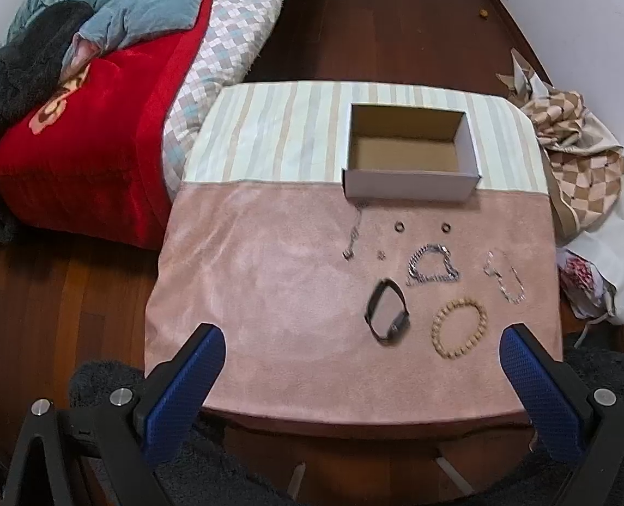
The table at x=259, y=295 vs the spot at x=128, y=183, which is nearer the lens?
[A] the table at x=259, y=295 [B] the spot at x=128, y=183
A
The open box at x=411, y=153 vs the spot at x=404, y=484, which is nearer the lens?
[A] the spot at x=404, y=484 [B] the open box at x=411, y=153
B
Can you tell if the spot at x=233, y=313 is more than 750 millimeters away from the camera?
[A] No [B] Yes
A
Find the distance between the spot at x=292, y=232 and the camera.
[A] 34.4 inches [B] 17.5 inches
B
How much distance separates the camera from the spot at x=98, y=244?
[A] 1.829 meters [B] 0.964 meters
B
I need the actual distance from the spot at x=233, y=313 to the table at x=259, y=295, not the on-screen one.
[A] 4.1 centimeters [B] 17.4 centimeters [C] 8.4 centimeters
A
